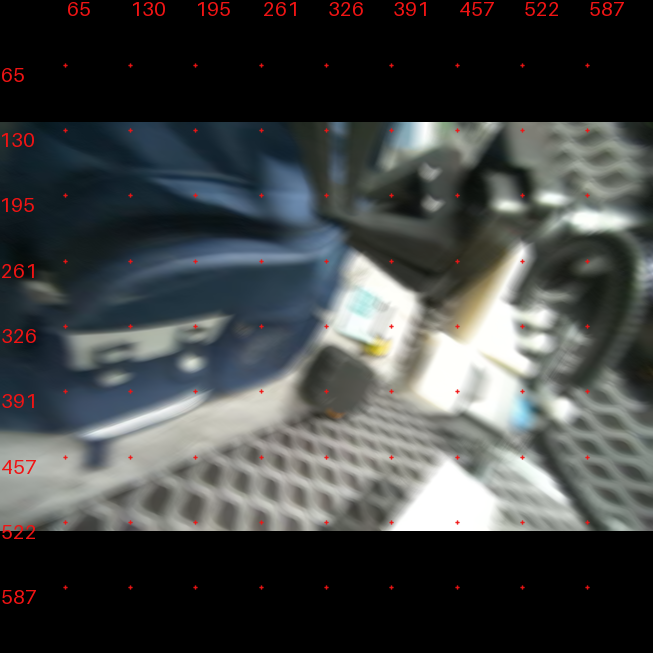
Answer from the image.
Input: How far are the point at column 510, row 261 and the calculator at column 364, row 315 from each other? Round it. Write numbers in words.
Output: forty-six centimetres
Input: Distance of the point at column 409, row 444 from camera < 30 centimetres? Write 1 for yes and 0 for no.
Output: 0
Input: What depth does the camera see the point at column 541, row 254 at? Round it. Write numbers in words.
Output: sixteen centimetres
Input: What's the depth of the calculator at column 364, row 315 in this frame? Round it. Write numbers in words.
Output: sixty centimetres
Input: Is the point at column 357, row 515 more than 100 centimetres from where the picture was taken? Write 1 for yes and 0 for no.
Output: 0
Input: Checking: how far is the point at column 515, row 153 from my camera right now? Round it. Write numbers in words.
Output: thirteen centimetres
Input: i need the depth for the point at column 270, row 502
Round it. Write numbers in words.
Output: forty-five centimetres
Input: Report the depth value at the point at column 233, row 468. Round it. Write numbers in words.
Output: forty-eight centimetres
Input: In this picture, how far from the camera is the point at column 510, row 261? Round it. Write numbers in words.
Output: fourteen centimetres
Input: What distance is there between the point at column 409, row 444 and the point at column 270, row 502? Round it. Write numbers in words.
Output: forty-two centimetres
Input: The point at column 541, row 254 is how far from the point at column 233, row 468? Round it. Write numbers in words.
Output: fifty-seven centimetres
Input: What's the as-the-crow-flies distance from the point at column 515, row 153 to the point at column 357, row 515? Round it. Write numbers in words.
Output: fifty-six centimetres
